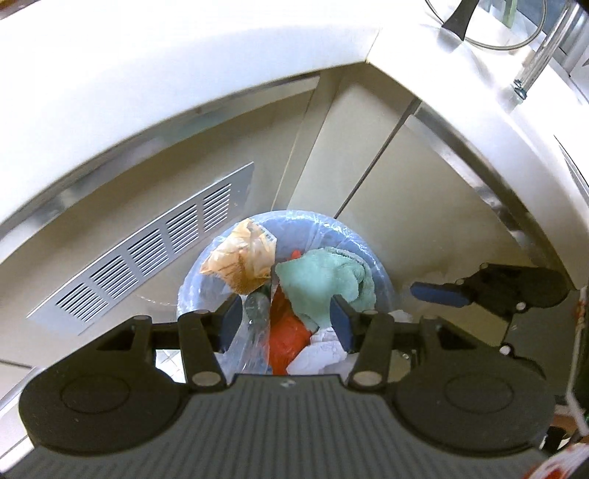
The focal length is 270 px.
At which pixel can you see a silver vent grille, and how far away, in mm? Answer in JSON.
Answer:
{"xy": [147, 254], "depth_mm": 205}

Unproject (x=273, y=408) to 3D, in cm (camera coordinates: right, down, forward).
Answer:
(-0.3, 3.8, 5.0)

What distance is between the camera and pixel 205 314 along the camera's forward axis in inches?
4.08

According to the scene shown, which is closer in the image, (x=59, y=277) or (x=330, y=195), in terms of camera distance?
(x=59, y=277)

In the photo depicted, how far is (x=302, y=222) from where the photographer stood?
0.335 metres

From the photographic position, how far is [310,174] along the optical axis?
0.342 m

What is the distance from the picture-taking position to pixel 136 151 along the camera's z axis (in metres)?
0.118

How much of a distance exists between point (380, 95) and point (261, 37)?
0.497 feet

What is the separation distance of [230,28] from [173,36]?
26 millimetres

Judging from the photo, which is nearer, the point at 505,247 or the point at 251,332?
the point at 505,247

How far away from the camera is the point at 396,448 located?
0.037 metres

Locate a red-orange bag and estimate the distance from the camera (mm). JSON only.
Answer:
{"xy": [287, 338], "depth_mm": 282}

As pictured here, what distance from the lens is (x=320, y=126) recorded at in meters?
0.279

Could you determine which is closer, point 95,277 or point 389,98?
point 95,277

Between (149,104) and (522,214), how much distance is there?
0.857ft

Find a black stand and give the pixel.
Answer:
[459,18]

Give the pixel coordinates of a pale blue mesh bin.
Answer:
(191, 272)

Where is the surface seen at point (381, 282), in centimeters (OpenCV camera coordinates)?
(11.4, 6.1, 32.3)

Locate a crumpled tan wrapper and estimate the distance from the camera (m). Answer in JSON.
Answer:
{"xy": [239, 258], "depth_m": 0.259}

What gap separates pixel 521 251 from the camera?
0.603ft

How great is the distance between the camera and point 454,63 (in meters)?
0.145

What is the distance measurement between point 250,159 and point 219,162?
0.125 ft

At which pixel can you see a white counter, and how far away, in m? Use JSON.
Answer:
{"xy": [183, 74], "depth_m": 0.089}
